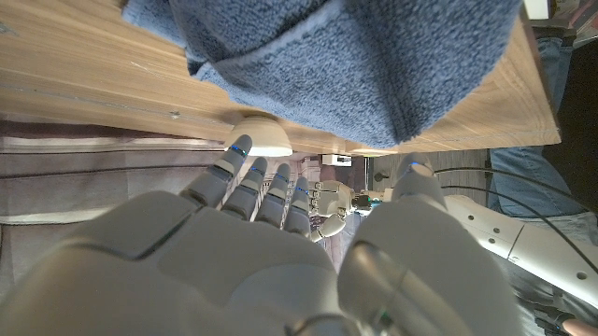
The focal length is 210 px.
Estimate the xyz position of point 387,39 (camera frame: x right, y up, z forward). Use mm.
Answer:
(39, 57, 94)

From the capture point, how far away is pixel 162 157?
63.9 centimetres

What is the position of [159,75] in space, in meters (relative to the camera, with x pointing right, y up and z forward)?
(-0.175, 0.114, 0.256)

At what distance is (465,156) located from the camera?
1.73m

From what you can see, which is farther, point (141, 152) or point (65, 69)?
point (141, 152)

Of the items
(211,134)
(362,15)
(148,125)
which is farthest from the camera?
(211,134)

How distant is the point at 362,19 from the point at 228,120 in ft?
1.39

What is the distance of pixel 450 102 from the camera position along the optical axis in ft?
0.36

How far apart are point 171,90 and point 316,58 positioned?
0.28m

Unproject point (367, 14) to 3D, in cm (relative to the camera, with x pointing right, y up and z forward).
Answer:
(2.8, 6.4, 8.9)

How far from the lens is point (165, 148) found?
648 mm

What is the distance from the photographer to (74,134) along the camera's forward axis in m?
0.54

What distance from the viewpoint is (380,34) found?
0.306 feet

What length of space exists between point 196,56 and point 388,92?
15.9cm

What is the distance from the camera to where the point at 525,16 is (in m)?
0.16

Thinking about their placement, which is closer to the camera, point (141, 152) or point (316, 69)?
point (316, 69)

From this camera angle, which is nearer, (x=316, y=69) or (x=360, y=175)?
(x=316, y=69)

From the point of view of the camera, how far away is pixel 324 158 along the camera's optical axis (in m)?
1.04

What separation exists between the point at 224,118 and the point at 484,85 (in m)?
0.43

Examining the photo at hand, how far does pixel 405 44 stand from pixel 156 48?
0.22 meters

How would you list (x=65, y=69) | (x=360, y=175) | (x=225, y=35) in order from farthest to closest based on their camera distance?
(x=360, y=175)
(x=65, y=69)
(x=225, y=35)

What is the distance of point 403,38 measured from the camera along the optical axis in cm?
9.1

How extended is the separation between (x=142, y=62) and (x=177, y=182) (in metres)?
0.50
